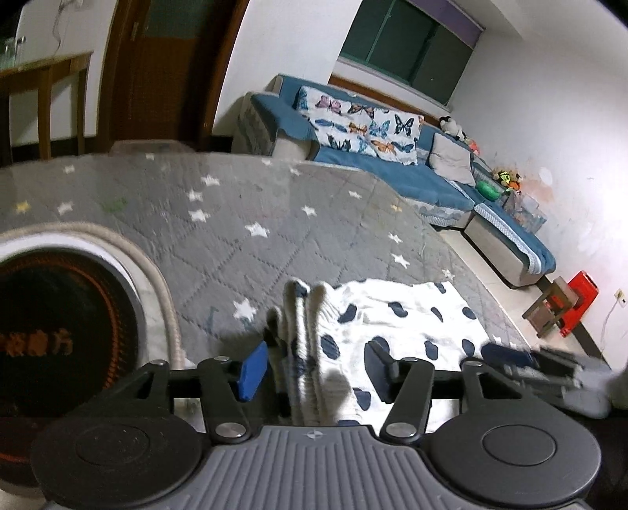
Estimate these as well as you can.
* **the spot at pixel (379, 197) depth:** 0.5 m
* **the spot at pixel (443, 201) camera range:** 2.0 m
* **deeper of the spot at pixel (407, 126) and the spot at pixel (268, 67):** the spot at pixel (407, 126)
